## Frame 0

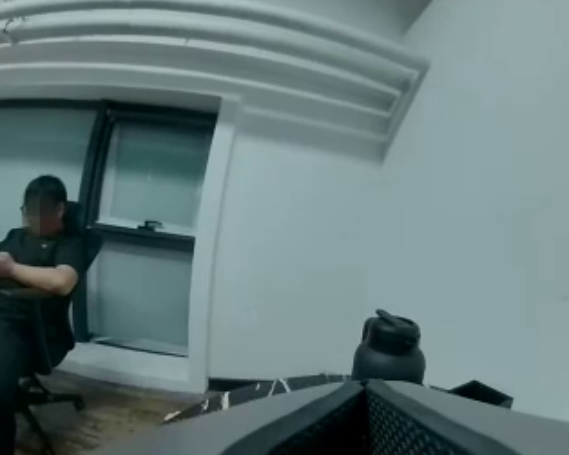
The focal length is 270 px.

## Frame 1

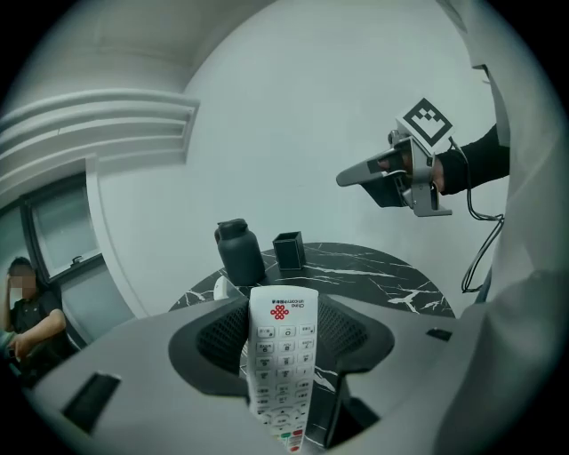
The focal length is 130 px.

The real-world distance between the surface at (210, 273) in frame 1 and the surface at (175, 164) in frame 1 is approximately 50.2 in.
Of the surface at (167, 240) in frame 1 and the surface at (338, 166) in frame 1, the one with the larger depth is the surface at (167, 240) in frame 1.
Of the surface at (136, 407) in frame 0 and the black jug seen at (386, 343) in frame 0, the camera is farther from the surface at (136, 407) in frame 0.
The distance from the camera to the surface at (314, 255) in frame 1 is 21.3 in.
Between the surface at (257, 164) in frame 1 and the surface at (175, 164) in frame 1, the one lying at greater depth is the surface at (175, 164) in frame 1.
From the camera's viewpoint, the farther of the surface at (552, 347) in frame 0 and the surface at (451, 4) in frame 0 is the surface at (451, 4) in frame 0.
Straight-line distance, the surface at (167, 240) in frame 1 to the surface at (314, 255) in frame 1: 54.3 in.
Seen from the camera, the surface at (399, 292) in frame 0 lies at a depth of 44.6 in.
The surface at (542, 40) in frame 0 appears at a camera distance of 18.2 in.
